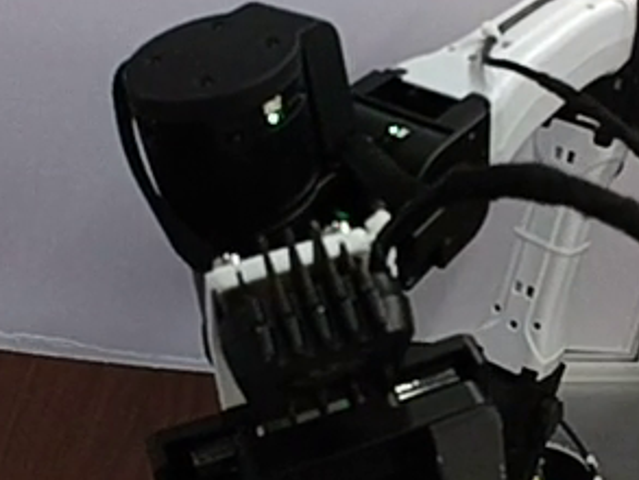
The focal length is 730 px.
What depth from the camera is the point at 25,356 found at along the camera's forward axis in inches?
28.95

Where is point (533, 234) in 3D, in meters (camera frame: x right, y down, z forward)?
(0.152, -0.003, 0.508)

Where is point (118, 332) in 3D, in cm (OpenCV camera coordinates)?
(-22.3, 10.2, 79.1)

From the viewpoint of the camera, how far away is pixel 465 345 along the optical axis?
20.6 centimetres

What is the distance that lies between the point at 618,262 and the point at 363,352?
2.294 feet

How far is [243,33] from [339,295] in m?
0.11

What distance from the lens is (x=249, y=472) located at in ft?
0.60

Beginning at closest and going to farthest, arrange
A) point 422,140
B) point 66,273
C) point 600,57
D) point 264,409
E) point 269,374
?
point 269,374 → point 264,409 → point 422,140 → point 600,57 → point 66,273

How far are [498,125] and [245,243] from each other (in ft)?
0.49

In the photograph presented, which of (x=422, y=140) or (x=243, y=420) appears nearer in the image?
(x=243, y=420)

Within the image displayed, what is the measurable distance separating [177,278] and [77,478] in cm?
24.3

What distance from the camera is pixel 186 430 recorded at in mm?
198

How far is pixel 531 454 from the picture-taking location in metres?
0.57

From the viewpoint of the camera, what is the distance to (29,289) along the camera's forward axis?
77.0 cm

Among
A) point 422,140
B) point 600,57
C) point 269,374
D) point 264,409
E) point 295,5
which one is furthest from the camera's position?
point 295,5

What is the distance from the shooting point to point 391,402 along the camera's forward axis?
19.1 centimetres

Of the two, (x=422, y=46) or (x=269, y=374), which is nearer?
(x=269, y=374)

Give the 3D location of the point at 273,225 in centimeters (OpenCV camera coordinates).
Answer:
(-1.5, -0.5, 23.9)

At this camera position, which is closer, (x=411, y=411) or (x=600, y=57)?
(x=411, y=411)

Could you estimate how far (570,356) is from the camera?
81.9 cm

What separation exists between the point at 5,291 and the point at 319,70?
2.137ft

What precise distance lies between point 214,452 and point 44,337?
0.66 meters

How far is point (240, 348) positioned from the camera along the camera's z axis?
149 millimetres
